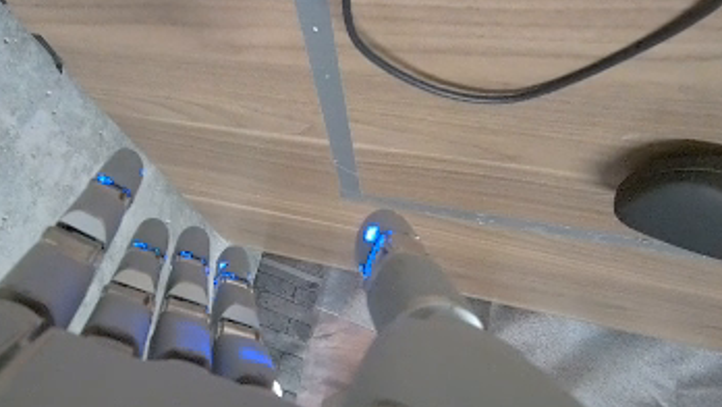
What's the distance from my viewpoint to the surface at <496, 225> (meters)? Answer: About 0.429 meters.
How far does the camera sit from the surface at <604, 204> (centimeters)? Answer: The camera is 36.2 centimeters from the surface at <604, 204>.
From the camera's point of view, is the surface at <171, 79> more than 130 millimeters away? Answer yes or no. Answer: Yes
